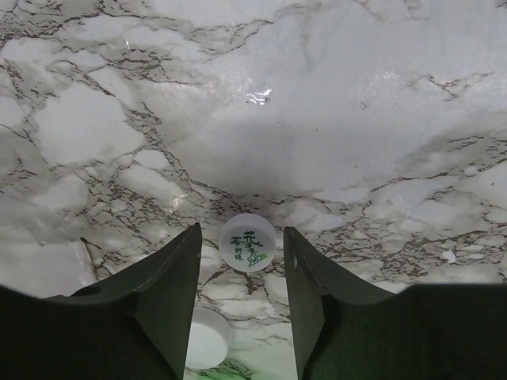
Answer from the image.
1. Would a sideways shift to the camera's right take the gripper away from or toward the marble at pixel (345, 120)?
toward
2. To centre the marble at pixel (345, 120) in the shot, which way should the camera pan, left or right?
right
